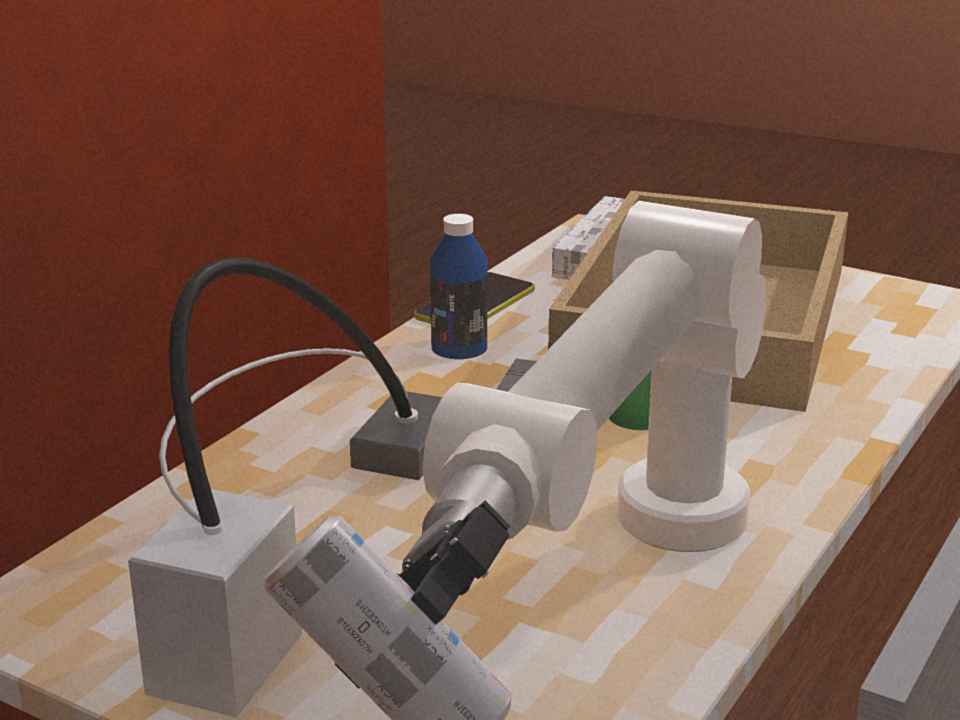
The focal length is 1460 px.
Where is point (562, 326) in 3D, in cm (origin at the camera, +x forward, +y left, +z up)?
(145.9, -8.3, 3.4)

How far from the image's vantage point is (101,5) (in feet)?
5.065

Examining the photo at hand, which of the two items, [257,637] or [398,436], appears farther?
[398,436]

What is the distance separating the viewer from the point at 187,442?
1011 millimetres

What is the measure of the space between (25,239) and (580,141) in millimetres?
3535

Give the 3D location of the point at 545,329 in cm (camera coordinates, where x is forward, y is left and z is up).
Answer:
(159.3, -7.2, 3.3)

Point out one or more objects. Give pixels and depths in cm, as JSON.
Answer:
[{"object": "bottle", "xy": [459, 292], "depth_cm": 149.2}]

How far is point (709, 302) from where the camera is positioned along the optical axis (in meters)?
1.071

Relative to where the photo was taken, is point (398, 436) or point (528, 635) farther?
point (398, 436)

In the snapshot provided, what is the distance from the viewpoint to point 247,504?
3.411 feet

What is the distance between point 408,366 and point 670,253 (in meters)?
0.495

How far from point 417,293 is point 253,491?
246.1 centimetres

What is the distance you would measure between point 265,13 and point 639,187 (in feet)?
9.206

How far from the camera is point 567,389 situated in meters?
0.982

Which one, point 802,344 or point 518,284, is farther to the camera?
point 518,284

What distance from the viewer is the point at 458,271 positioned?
148.2 cm

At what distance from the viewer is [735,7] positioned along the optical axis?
193.28 inches

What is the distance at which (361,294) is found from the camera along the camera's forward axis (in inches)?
82.67
